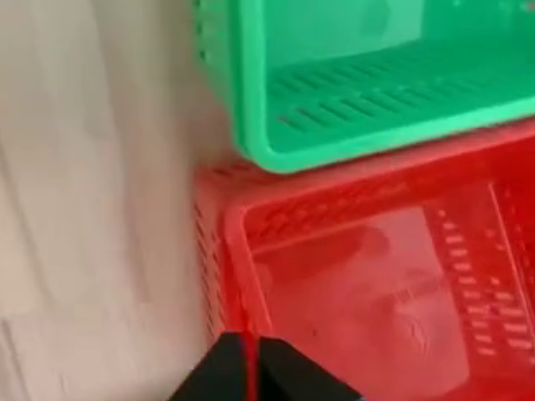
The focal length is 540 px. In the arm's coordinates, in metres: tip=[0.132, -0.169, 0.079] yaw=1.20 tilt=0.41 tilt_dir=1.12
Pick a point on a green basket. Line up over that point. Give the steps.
Green basket: at (375, 55)
Where the gripper would land: (132, 223)
Error right in the picture ≈ 0.087 m
Error up in the picture ≈ 0.054 m
Picture right, in the arm's axes = (cos(yaw), sin(yaw)) = (cos(1.20), sin(1.20)) = (0.362, 0.932)
Picture up, in the arm's axes = (-sin(yaw), cos(yaw)) = (-0.932, 0.362)
Move = error right × picture right + error up × picture up = 0.087 × (0.362, 0.932) + 0.054 × (-0.932, 0.362) = (-0.019, 0.101) m
Goal = tip + move = (0.132, -0.169) + (-0.019, 0.101) = (0.113, -0.068) m
Distance to move = √((-0.019)² + 0.101²) = 0.103 m
Lined up already (within 0.02 m)? 0.103 ≥ 0.02, so no
